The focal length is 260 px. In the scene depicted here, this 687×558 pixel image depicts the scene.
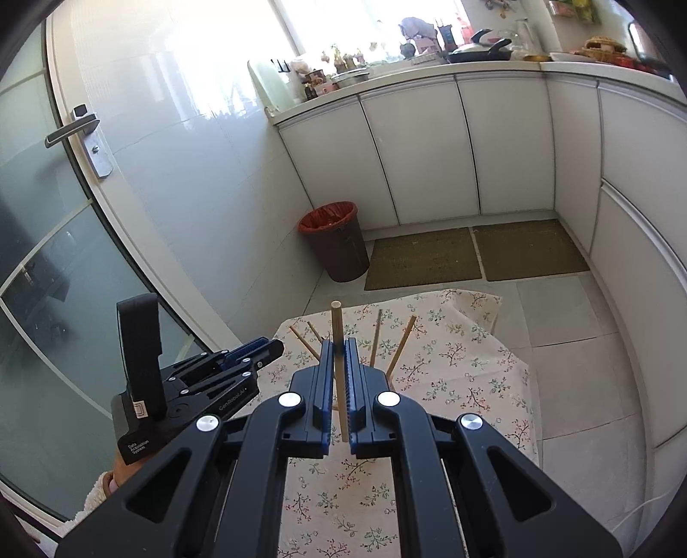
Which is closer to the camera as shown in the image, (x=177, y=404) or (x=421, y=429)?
(x=421, y=429)

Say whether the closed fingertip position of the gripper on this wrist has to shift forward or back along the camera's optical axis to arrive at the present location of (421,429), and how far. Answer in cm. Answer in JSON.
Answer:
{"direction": "back", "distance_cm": 6.9}

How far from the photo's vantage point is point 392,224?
1265 millimetres

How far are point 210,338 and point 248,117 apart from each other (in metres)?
0.851

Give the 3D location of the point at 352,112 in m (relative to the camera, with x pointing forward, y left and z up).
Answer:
(0.922, -0.056, 0.702)

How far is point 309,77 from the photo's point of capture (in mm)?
1235

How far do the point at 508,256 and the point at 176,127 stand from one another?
1.296m

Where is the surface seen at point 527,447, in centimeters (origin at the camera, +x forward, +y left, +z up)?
(28.0, -30.1, -26.3)

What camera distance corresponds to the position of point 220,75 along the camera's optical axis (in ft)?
2.278

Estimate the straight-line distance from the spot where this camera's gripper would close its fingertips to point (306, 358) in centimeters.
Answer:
50.3

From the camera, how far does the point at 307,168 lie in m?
1.156

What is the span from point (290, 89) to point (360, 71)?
0.402 metres

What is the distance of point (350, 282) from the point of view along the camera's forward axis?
119.8 centimetres

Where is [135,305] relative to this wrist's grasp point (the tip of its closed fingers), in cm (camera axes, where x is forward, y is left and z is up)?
(0.0, 12.8, 2.3)

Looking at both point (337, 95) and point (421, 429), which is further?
point (337, 95)

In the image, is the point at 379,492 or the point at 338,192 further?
the point at 338,192

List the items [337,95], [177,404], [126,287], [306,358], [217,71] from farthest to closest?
1. [337,95]
2. [217,71]
3. [306,358]
4. [126,287]
5. [177,404]

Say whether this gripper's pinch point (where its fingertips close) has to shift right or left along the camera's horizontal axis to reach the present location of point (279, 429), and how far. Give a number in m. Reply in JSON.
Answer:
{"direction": "left", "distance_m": 0.017}

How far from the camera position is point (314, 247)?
1127mm

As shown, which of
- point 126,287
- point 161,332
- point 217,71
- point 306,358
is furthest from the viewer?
point 217,71

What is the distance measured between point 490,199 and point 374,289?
0.684 m

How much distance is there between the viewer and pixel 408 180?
3.535 ft

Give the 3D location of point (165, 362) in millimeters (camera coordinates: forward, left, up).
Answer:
(448, 360, -163)

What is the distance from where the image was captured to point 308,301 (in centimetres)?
120.1

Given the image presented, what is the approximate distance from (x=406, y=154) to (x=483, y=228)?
523mm

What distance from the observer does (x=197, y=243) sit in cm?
66.8

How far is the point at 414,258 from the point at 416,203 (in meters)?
0.256
